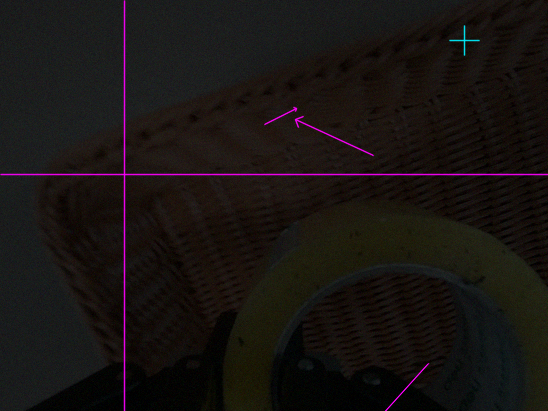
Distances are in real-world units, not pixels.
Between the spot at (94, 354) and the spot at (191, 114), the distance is 206 mm.
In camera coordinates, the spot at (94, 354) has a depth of 283 mm.
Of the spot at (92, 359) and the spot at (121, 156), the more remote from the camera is the spot at (92, 359).
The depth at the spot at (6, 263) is 268 mm.
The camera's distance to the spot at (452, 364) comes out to 161 mm.
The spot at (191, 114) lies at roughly 178 mm from the camera.
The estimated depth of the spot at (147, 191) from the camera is 232 mm.
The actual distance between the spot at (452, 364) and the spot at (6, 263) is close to 283 mm.
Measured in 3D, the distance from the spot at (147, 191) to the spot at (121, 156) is 52 mm.
